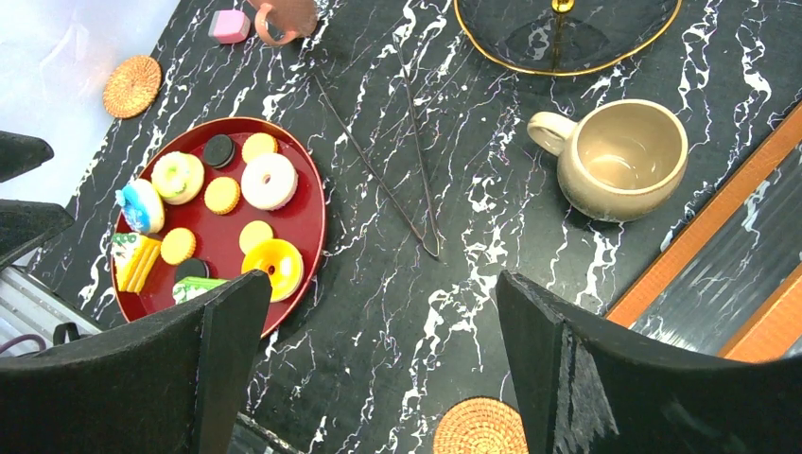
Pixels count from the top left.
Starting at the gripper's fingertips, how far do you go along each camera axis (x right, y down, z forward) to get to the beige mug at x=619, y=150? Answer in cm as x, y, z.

(22.0, -9.6, 24.7)

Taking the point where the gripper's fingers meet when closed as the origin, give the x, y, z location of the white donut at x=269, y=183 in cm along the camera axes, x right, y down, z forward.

(-14.8, -7.3, 33.3)

